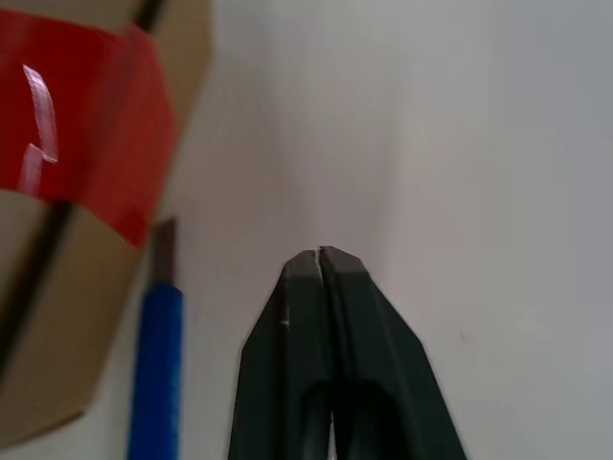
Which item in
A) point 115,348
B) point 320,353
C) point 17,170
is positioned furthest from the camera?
point 115,348

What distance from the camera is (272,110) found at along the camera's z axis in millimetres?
166

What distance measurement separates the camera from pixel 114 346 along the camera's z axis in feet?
0.420

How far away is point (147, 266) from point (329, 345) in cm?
9.4

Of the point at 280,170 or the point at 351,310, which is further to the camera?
the point at 280,170

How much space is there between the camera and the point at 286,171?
0.514ft

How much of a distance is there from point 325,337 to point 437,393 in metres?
0.020

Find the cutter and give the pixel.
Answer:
(155, 368)

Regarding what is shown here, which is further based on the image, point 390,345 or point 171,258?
point 171,258

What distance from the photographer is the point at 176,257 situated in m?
0.140

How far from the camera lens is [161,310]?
0.428 feet

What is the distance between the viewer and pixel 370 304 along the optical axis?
6.8cm

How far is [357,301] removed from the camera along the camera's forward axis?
6.8 centimetres

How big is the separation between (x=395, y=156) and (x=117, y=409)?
0.142 meters

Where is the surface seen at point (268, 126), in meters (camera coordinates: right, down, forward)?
(-0.014, -0.045, 0.163)

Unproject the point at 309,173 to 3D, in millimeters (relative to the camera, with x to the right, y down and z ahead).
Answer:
(4, -23, 157)

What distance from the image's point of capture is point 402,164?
6.33 inches
